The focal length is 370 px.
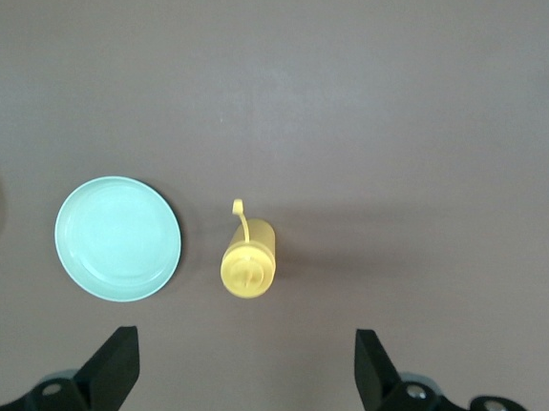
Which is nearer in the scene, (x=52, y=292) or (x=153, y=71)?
(x=153, y=71)

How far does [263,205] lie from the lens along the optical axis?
0.575 metres

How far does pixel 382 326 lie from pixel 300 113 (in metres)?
0.362

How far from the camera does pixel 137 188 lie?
0.562 metres

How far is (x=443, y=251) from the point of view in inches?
22.57

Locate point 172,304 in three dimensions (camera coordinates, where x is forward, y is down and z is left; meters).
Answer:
(0.607, 0.163, 0.168)

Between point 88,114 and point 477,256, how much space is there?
643mm

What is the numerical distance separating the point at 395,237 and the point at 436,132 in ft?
0.560

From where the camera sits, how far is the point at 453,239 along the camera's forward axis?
0.570 m

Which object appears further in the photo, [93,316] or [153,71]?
[93,316]

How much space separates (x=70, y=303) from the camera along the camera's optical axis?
0.615 metres

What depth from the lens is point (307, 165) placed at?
563 mm

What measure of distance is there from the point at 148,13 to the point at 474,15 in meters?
0.472

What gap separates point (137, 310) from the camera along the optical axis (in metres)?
0.611

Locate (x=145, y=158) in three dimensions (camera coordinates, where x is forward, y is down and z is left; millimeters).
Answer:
(572, -73, 200)

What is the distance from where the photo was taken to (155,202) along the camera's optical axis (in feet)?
1.858

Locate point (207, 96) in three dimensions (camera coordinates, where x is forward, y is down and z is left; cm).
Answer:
(55.5, -16.4, 10.1)

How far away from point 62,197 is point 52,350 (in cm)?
26.8

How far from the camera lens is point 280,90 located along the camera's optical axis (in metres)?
0.549

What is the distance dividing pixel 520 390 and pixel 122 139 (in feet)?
2.493

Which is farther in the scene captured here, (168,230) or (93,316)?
(93,316)
